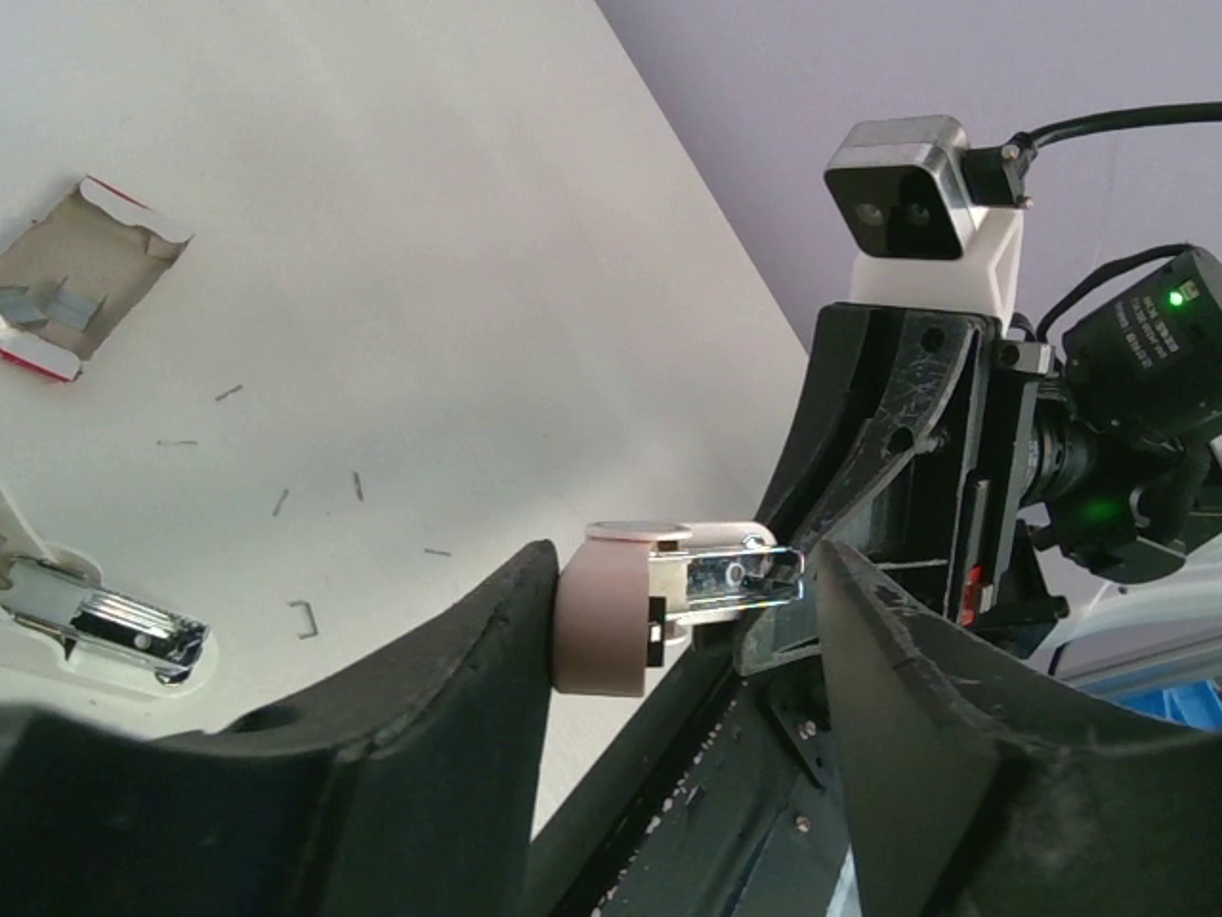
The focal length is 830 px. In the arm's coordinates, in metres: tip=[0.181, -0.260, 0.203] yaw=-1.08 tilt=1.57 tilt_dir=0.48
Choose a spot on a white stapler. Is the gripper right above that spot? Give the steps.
White stapler: at (77, 612)
Where the gripper would land: (216, 792)
Gap right in the picture ≈ -0.058 m
Gap up in the picture ≈ 0.031 m
Picture right, in the arm's axes = (cos(yaw), sin(yaw)) = (cos(-1.08), sin(-1.08)) = (0.471, -0.882)
Picture up, in the arm's axes = (-sin(yaw), cos(yaw)) = (0.882, 0.471)
Move = gap right · picture right + gap up · picture up = -0.058 · (0.471, -0.882) + 0.031 · (0.882, 0.471) = (0.000, 0.066) m
Goal = tip + move = (0.181, -0.260) + (0.000, 0.066) = (0.181, -0.194) m
Distance to move = √(0.000² + 0.066²) = 0.066 m
Lined up (within 0.02 m)? 0.066 ≥ 0.02, so no
